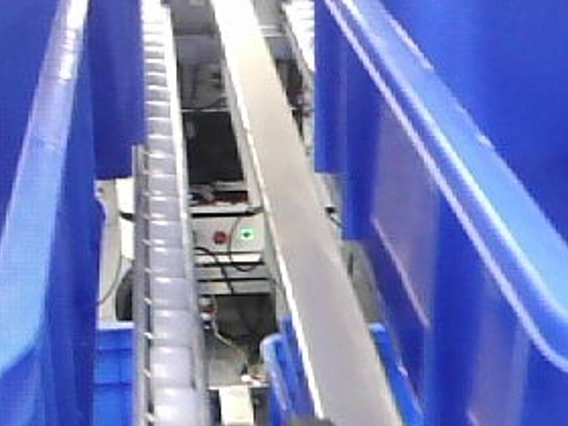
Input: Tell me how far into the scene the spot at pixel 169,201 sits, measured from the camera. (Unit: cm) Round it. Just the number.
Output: 68
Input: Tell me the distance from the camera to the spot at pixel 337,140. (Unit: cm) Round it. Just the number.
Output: 62
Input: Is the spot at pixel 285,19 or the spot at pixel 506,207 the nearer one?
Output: spot at pixel 506,207
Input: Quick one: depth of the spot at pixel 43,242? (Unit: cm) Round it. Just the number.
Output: 29
